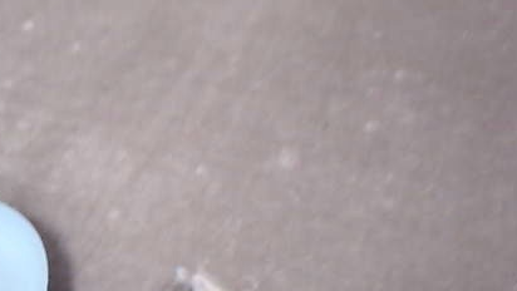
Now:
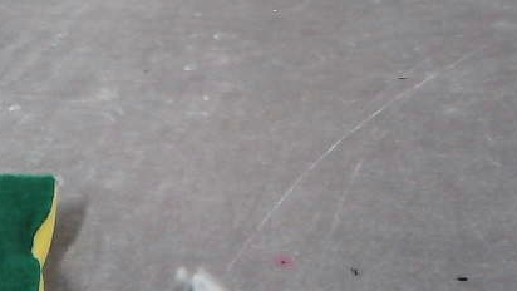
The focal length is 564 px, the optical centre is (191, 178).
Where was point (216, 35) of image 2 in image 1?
[398, 74]
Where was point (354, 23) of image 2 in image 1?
out of view
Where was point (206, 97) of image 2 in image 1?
[391, 176]
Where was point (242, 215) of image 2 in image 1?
out of view
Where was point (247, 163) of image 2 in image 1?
[437, 287]
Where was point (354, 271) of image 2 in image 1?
out of view
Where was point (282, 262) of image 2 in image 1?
out of view
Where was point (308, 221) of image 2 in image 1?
out of view
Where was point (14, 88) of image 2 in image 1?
[198, 140]
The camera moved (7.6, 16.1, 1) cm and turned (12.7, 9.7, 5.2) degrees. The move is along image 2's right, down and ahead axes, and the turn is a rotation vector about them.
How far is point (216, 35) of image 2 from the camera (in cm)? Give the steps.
In image 1: (398, 74)
Lens distortion: small
Without the rotation = (398, 74) rotated by (-12.7, -9.7, -5.2) degrees = (288, 189)
Parallax in y = 189 - 35 = 154 px
Pixels from centre = 189 - 178 = 11 px
Depth = (focal length · move down - pixels from centre · move ahead) / parallax = (564 · 16.1 - 11 · 1) / 154 = (9080.4 - 11) / 154 = 9069.4 / 154 = 58.9 cm
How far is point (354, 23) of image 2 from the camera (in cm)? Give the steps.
In image 1: out of view, so can't triangulate
Estimated depth ≈ 60.4 cm
